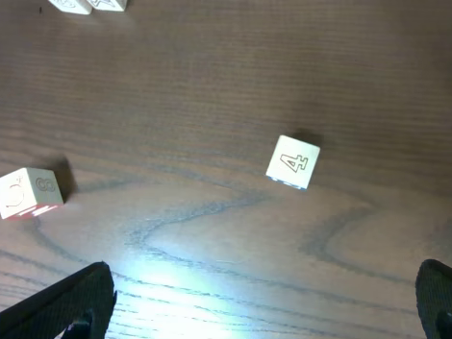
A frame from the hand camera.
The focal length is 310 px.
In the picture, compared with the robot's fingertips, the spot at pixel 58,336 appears lower.
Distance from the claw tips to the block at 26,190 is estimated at 221mm.
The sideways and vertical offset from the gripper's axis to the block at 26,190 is 175mm left and 37mm down.
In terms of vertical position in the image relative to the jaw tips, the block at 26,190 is further up.
